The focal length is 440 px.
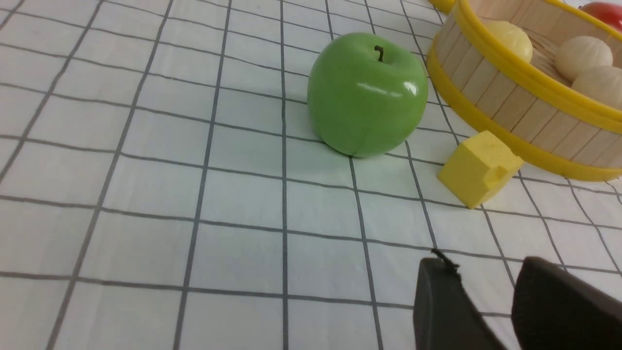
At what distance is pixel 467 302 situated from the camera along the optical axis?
0.09 meters

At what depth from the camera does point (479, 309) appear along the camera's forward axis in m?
0.25

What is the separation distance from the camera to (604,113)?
32.1 centimetres

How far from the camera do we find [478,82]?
14.21 inches

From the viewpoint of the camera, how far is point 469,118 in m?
0.38

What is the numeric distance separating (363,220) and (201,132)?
0.379 ft

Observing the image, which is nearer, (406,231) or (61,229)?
(61,229)

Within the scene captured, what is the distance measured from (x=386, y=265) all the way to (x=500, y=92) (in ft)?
0.61

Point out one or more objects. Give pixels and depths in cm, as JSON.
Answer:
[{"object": "yellow cube", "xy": [478, 168], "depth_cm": 28.9}, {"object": "green apple", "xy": [367, 95], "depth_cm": 26.4}]

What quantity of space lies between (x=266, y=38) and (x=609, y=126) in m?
0.28

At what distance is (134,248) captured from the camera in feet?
0.70

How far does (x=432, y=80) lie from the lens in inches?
16.18

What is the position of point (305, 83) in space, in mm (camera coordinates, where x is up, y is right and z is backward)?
(77, -7, -349)

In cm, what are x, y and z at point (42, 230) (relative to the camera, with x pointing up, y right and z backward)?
(-2.3, -12.7, -20.6)

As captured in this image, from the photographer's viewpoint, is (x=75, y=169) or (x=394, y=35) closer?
(x=75, y=169)

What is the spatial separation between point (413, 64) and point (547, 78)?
0.12 metres

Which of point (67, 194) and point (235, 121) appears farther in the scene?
point (235, 121)

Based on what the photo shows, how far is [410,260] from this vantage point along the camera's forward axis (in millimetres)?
258
